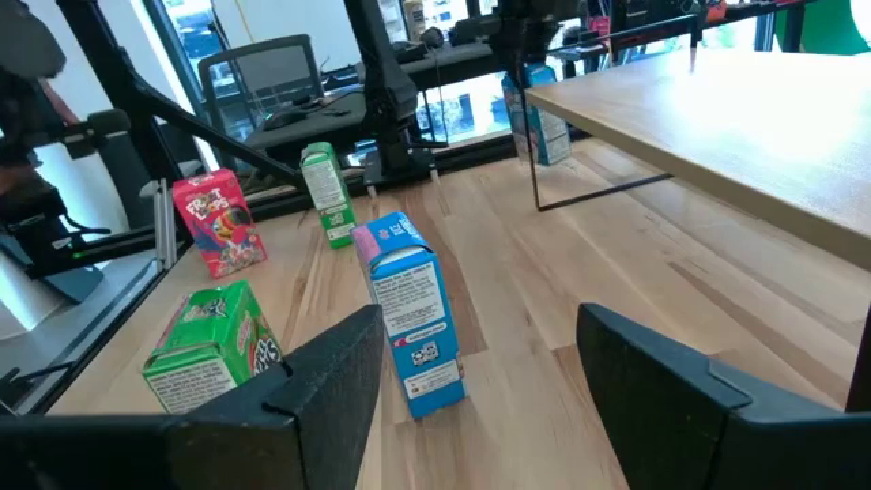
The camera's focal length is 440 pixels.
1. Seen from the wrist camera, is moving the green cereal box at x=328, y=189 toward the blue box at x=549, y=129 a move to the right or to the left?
Right
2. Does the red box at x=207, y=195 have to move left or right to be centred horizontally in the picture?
Right
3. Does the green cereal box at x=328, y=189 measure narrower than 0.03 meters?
No
